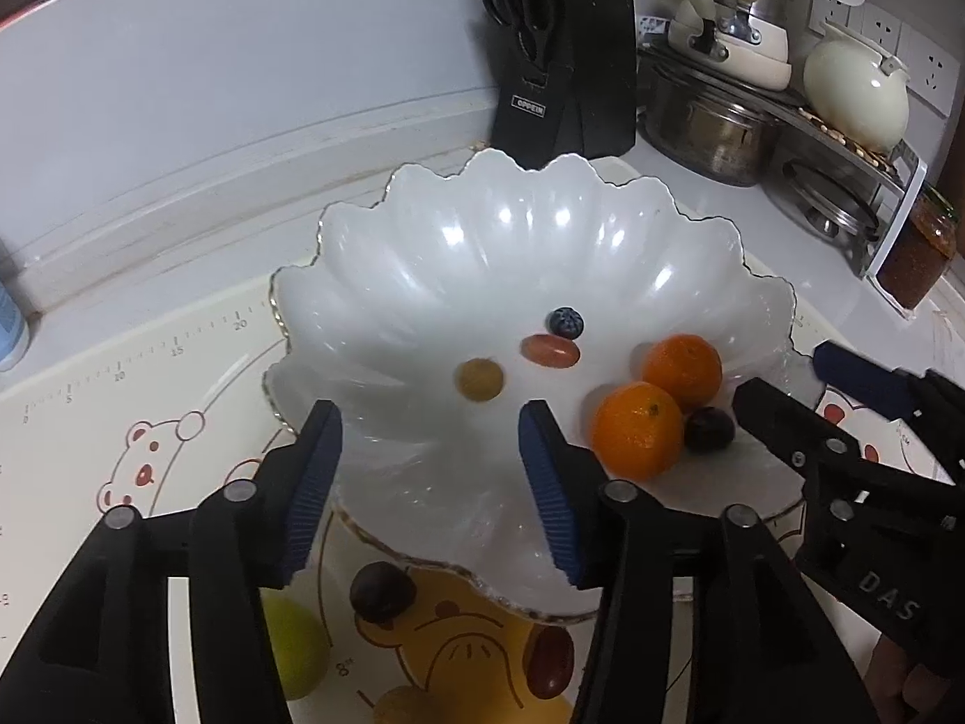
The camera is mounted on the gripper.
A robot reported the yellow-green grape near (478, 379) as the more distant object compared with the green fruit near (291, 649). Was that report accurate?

Yes.

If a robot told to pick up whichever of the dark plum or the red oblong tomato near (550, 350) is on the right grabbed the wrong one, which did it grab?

The red oblong tomato.

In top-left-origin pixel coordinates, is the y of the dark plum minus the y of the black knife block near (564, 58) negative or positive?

Positive.

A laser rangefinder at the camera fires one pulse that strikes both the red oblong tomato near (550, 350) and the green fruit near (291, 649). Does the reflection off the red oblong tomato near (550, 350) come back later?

Yes.

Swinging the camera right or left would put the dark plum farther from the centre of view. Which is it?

Left.

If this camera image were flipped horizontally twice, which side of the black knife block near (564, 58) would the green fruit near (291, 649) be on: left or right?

Left.

